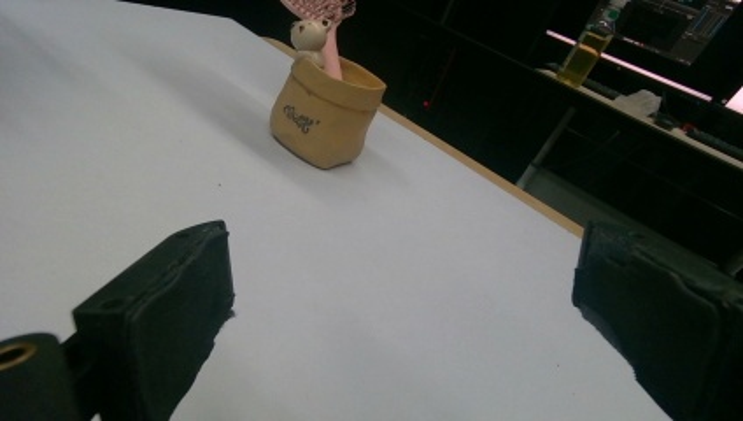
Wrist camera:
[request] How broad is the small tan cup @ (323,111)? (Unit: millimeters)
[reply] 76 millimetres
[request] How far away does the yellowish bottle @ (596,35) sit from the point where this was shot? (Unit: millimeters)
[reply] 1097 millimetres
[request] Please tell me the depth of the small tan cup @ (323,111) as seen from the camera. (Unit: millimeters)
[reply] 297 millimetres
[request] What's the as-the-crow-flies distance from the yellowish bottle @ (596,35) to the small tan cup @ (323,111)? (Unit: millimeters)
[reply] 1142 millimetres
